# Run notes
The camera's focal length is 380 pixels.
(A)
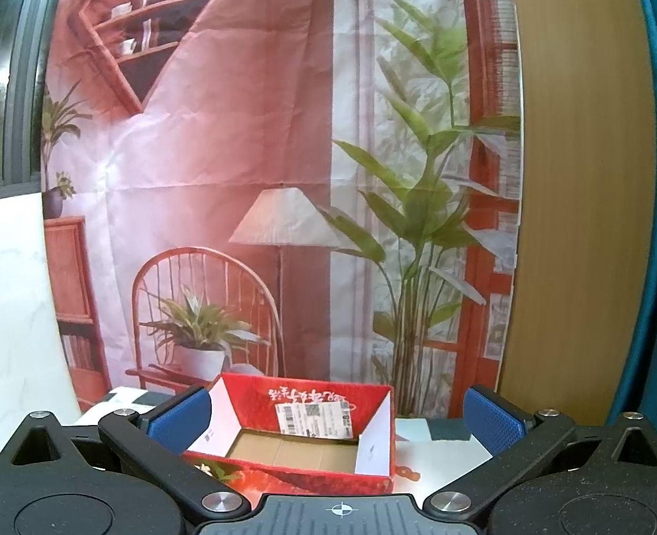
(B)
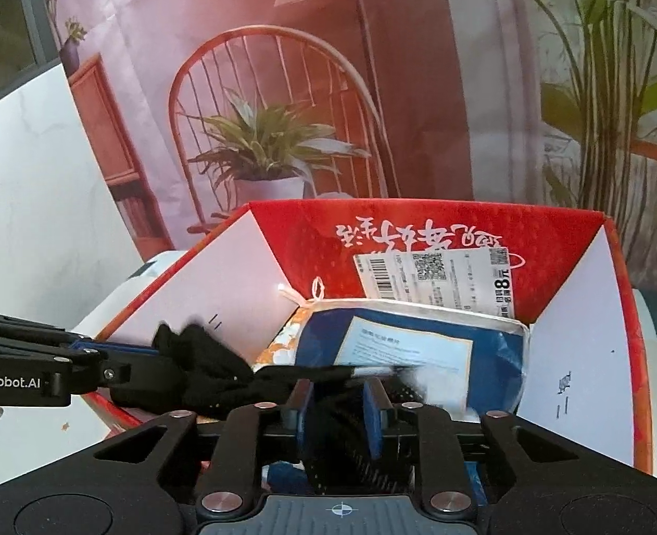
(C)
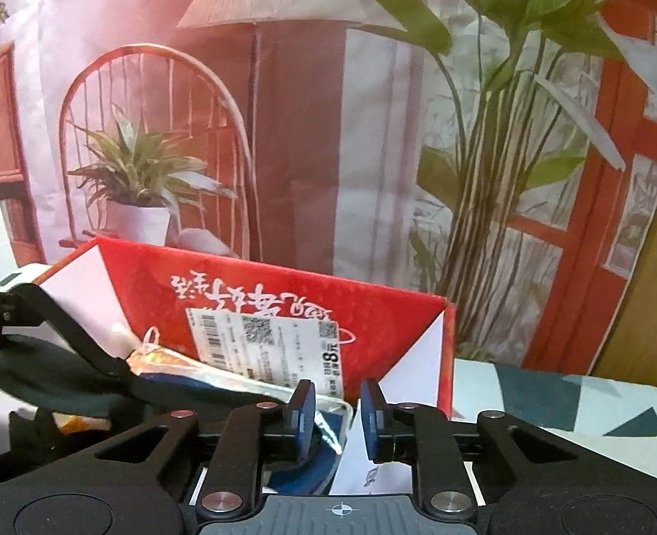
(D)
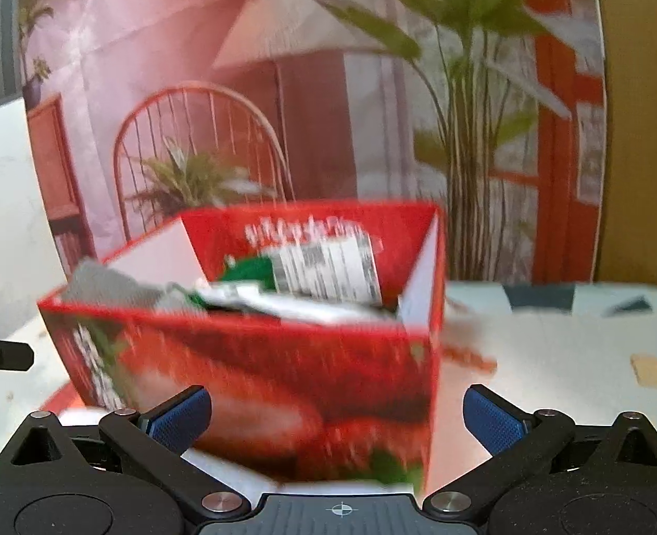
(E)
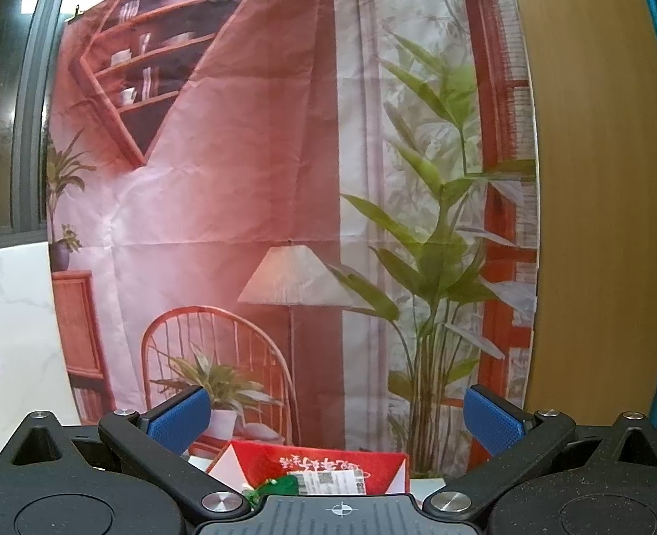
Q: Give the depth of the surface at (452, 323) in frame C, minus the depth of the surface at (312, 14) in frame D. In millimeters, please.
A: -286 mm.
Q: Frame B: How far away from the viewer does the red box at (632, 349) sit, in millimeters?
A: 131 mm.
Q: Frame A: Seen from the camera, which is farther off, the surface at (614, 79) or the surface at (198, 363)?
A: The surface at (198, 363).
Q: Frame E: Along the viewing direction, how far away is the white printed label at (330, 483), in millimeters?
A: 592 mm.
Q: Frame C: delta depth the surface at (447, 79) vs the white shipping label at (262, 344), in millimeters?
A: 74 mm.
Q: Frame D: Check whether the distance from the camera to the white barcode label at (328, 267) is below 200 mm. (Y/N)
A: N.
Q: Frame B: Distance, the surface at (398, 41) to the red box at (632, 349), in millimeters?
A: 427 mm.
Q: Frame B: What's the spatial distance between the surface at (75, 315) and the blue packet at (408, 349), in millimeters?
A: 1213 mm.
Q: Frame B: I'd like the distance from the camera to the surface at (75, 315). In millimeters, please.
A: 1094 mm.
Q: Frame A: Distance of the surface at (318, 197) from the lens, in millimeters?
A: 811 mm.
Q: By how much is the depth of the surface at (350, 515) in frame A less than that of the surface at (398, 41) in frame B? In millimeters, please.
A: 365 mm.
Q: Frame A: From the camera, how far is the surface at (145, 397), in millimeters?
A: 818 mm.
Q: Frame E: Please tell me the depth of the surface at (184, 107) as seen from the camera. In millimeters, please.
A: 811 mm.
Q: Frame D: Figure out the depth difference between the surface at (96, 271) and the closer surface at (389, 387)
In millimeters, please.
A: 104 mm.
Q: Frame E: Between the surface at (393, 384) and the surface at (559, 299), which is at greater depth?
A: The surface at (393, 384).
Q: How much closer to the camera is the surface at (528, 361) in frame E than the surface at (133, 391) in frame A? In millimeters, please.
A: 128 mm.
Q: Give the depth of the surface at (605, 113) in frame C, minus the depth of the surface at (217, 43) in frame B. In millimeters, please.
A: -196 mm.
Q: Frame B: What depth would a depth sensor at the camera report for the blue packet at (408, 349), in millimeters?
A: 296 mm.
